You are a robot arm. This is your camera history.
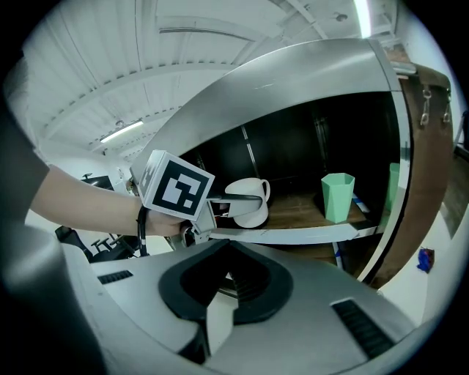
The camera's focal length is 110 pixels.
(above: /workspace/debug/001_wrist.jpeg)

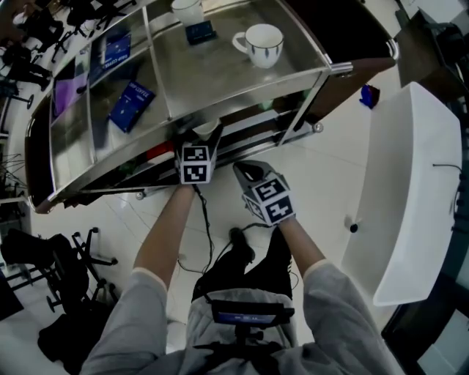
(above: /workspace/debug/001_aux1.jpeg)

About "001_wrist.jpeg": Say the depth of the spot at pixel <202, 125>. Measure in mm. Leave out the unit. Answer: 156
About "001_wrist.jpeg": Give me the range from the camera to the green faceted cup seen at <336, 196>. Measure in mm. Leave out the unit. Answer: 164
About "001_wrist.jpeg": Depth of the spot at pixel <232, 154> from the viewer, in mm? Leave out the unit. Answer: 640
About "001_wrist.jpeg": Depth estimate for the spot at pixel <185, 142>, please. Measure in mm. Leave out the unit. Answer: 182
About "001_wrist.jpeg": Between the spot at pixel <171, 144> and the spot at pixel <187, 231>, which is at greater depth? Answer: spot at pixel <171, 144>
